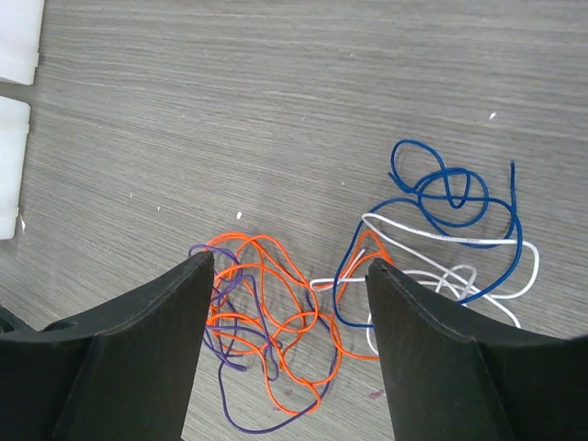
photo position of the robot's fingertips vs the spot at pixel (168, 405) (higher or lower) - Higher.
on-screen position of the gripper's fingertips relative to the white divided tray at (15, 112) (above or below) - Below.
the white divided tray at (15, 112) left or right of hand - Left.
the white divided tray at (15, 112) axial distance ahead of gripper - 23.0 cm.
